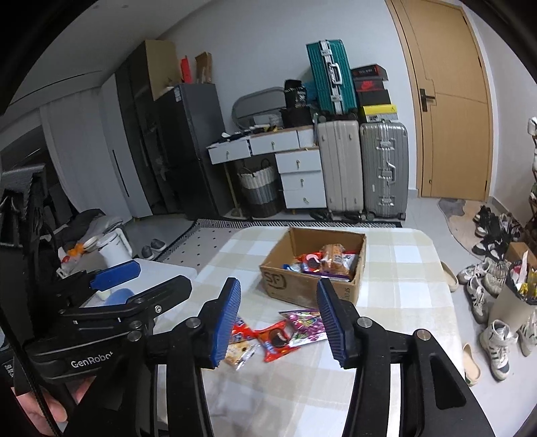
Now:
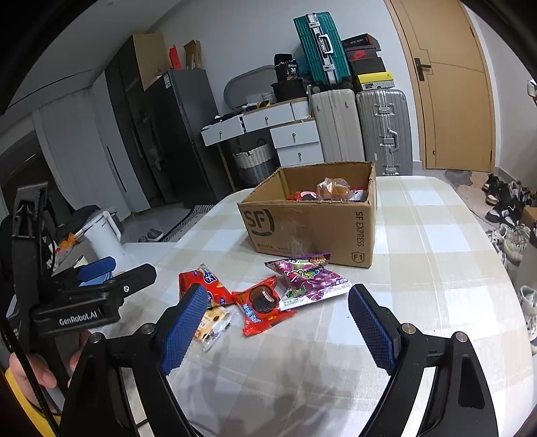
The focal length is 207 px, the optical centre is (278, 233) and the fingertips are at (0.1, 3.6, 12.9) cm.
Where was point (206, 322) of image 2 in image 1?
[237, 351]
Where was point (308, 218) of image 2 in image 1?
[312, 285]
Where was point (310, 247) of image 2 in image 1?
[311, 302]
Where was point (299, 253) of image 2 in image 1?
[303, 304]
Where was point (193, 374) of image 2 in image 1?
[221, 384]
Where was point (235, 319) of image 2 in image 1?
[257, 349]
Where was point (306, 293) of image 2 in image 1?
[307, 336]
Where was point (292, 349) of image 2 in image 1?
[297, 371]
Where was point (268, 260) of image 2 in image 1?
[280, 307]
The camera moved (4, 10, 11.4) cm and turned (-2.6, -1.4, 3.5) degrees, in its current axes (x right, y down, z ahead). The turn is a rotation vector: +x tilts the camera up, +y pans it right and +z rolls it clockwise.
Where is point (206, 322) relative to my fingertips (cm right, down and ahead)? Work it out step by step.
In image 1: (237, 351)
Lens distortion: large, but it mostly cancels out here
Without the rotation = (237, 351) rotated by (2.6, 1.4, -3.5) degrees = (250, 340)
Disparity in x = 250 - 206 = 44 px
Pixels from centre = 250 - 278 = -28 px
Depth = (focal length * move right - pixels from centre * move ahead) / disparity = (207 * 4 - (-28) * 11.4) / 44 = (828 - (-319.2)) / 44 = 1147.2 / 44 = 26.1 cm
Right of the camera ~ -10.1 cm
Down from the camera ~ 12.6 cm
From the fingertips = (right, down, depth) - fingertips = (-10.1, 12.6, 26.1) - (0.1, 3.6, 12.9) = (-10.2, 9.0, 13.2) cm
Between the fingers? no
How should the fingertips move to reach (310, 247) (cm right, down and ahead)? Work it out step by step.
In image 1: (311, 302)
Lens distortion: too large to triangulate
Depth by eye ~ 31.3 cm
Right of the camera = (x - centre x) * depth / focal length = (310 - 278) * 31.3 / 207 = 4.8 cm
Down from the camera = (y - centre y) * depth / focal length = (247 - 233) * 31.3 / 207 = 2.1 cm
From the fingertips = (right, down, depth) - fingertips = (4.8, 2.1, 31.3) - (0.1, 3.6, 12.9) = (4.7, -1.5, 18.4) cm
Between the fingers? no
